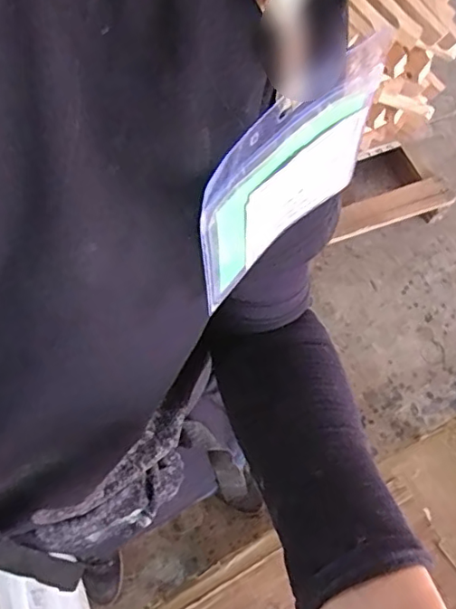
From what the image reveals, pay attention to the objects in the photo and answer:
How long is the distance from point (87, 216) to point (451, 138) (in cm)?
181.3

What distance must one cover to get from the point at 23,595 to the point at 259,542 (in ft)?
2.074

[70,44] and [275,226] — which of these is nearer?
[70,44]

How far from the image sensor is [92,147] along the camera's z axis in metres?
0.188

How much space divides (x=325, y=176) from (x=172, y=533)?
121.1 cm

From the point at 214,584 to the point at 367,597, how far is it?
0.376m

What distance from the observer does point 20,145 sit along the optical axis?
0.603 ft

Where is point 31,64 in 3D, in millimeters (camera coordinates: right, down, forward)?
(-59, -72, 172)

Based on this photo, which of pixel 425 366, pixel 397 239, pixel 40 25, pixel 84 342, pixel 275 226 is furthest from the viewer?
pixel 397 239

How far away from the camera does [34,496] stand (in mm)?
335

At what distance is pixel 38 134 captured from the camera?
0.599 feet

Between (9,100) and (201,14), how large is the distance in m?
0.064

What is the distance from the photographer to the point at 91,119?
184 millimetres

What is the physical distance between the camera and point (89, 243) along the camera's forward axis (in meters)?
0.203

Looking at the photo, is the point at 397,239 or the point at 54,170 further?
the point at 397,239

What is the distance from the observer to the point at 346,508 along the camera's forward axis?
267 millimetres

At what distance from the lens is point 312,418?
1.001 ft

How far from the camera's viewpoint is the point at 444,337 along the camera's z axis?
4.874 feet

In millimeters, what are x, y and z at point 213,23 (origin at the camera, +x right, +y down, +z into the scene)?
(-4, -84, 171)

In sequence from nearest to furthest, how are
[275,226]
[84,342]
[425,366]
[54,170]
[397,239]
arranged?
[54,170] < [84,342] < [275,226] < [425,366] < [397,239]

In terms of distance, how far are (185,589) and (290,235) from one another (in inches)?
17.72

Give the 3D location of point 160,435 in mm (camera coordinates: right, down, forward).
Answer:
(-46, 90, 383)

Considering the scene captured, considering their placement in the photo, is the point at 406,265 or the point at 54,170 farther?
the point at 406,265
